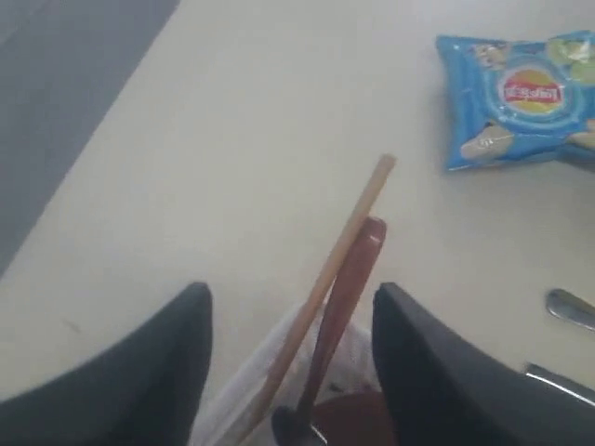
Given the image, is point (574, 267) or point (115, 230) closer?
point (574, 267)

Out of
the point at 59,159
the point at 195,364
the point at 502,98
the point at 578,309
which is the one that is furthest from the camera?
the point at 59,159

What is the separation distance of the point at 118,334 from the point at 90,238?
0.266ft

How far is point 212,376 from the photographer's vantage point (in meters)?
0.298

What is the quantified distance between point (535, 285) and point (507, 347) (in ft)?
0.152

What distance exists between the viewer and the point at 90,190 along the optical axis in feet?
1.227

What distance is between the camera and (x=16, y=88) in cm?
37.6

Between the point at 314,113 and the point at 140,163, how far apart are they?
150 millimetres

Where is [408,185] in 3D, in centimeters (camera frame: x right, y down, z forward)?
(8.4, -1.3, 34.4)

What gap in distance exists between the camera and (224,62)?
42.0 centimetres

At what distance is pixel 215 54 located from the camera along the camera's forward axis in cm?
42.6

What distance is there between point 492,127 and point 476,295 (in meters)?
0.117

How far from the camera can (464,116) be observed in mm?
332

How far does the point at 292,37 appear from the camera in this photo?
0.425 metres

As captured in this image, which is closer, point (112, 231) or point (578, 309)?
point (578, 309)

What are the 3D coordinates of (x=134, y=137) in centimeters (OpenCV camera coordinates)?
(-13.9, -5.6, 39.3)

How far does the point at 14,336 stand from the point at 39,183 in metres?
0.124

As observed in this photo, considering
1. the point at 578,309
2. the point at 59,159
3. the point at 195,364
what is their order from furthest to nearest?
1. the point at 59,159
2. the point at 578,309
3. the point at 195,364

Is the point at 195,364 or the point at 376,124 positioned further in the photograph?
the point at 376,124

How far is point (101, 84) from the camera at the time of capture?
41.7 centimetres

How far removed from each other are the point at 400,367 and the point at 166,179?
1.002 feet

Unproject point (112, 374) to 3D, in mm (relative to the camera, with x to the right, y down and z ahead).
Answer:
(-28, 27, 72)

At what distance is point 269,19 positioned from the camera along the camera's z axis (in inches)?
17.28
